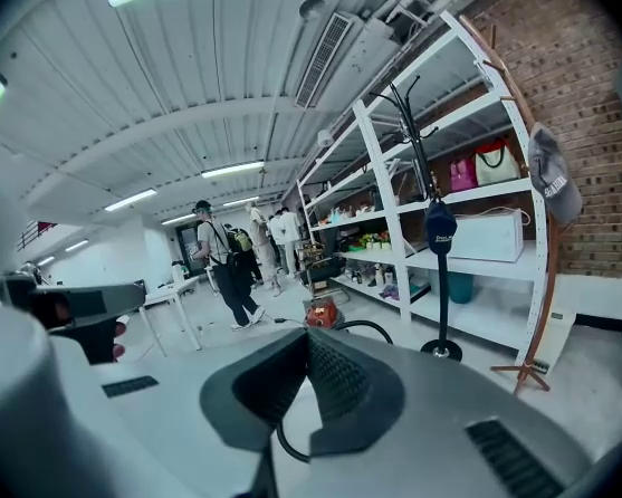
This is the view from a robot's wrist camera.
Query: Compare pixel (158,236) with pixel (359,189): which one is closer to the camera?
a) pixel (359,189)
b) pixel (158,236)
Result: a
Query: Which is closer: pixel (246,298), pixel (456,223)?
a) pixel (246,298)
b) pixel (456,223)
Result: b
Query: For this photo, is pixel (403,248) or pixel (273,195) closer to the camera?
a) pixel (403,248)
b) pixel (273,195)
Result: a
